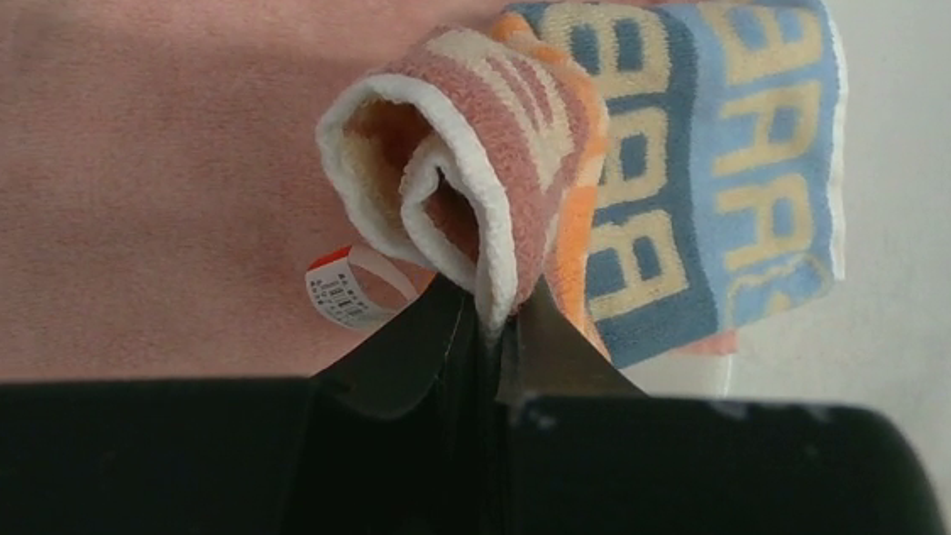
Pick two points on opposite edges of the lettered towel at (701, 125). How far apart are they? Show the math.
True span ≈ 12.5 cm
Endpoints: (674, 5), (747, 324)
Span in pixels = sqrt((747 - 674)^2 + (324 - 5)^2) = 327 px
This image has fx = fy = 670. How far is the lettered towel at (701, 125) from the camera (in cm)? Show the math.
Distance = focal length * true span / span in pixels = 670 * 12.5 / 327 = 25.6 cm
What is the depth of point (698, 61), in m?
0.227
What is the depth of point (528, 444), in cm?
3.3
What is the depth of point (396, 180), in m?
0.125
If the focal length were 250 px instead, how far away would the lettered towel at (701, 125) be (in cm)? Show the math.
Distance = focal length * true span / span in pixels = 250 * 12.5 / 327 = 9.6 cm
